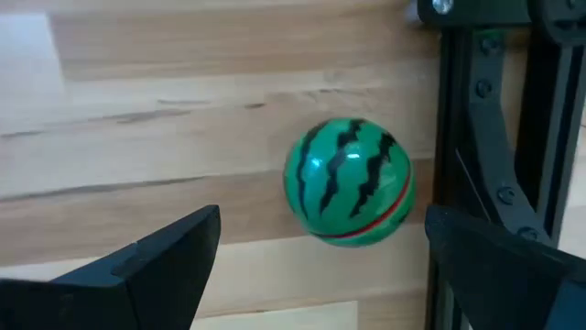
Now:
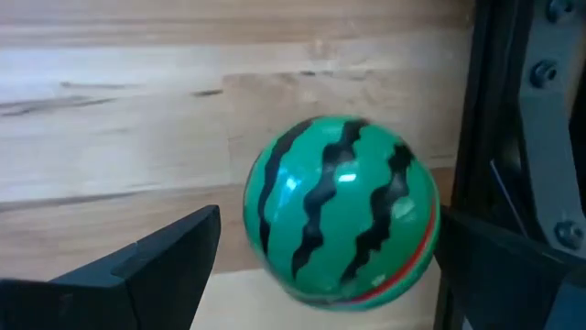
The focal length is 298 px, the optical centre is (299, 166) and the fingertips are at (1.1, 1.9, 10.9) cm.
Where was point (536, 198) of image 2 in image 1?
[483, 171]
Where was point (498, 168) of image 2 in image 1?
[460, 153]
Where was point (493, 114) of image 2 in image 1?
[456, 116]
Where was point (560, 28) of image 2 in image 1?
[491, 58]
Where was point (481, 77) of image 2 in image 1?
[446, 91]
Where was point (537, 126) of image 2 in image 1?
[482, 122]
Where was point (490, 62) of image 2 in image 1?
[451, 81]
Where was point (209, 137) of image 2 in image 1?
[254, 137]
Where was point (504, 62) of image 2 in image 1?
[459, 81]
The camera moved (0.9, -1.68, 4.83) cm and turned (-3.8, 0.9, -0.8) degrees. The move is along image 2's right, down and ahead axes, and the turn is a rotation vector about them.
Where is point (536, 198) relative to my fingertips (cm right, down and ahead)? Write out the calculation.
Same point in image 1: (483, 171)
Lens distortion: small
With the camera's turn undone = (483, 171) rotated by (3.8, -0.9, 0.8) degrees = (477, 154)
Parallax in x = 477 - 536 = -59 px
Pixels from centre = 477 - 299 = 178 px
Depth = (focal length × move right - pixels from centre × move ahead) / parallax = (298 × 0.9 - 178 × 4.83) / (-59) = (268.2 - 859.74) / (-59) = -591.54 / (-59) = 10.0 cm
Right of the camera = (x - centre x) × depth / focal length = (536 - 299) × 10.0 / 298 = 8.0 cm
Down from the camera = (y - centre y) × depth / focal length = (198 - 166) × 10.0 / 298 = 1.1 cm
Offset = (right, down, depth) - fingertips = (8.0, 1.1, 10.0) - (1.1, 1.9, 10.9) = (6.9, -0.8, -0.9) cm
Would the fingertips close on that exact spot? no
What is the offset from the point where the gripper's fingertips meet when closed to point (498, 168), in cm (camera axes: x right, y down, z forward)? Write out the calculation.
Same point in image 1: (460, 153)
Lens distortion: small
With the camera's turn undone = (460, 153) rotated by (3.8, -0.9, 0.8) degrees = (455, 136)
Parallax in x = 455 - 498 = -43 px
Pixels from centre = 455 - 299 = 156 px
Depth = (focal length × move right - pixels from centre × move ahead) / parallax = (298 × 0.9 - 156 × 4.83) / (-43) = (268.2 - 753.48) / (-43) = -485.28 / (-43) = 11.3 cm
Right of the camera = (x - centre x) × depth / focal length = (498 - 299) × 11.3 / 298 = 7.5 cm
Down from the camera = (y - centre y) × depth / focal length = (168 - 166) × 11.3 / 298 = 0.1 cm
Offset = (right, down, depth) - fingertips = (7.5, 0.1, 11.3) - (1.1, 1.9, 10.9) = (6.4, -1.8, 0.4) cm
Would the fingertips close on that exact spot? no
